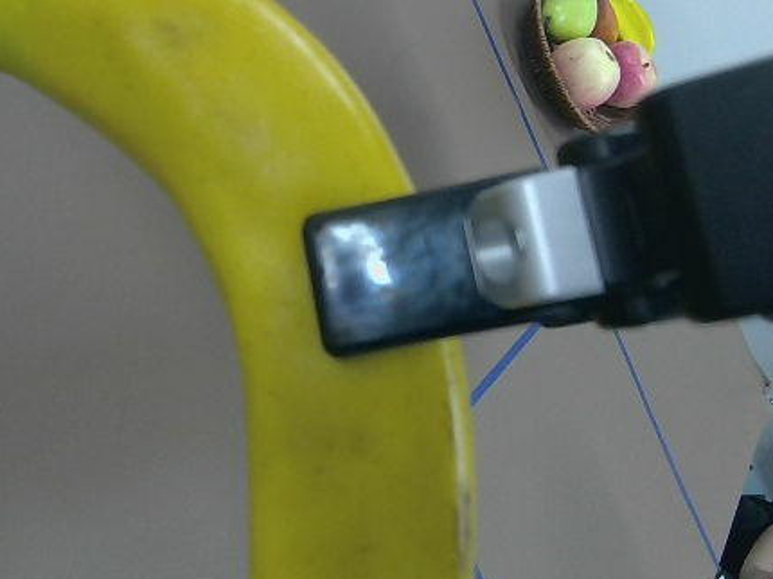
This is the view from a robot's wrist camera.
width across the pale apple at (588, 67) (metres) = 0.065
the pale apple at (588, 67) camera distance (metres) = 0.952
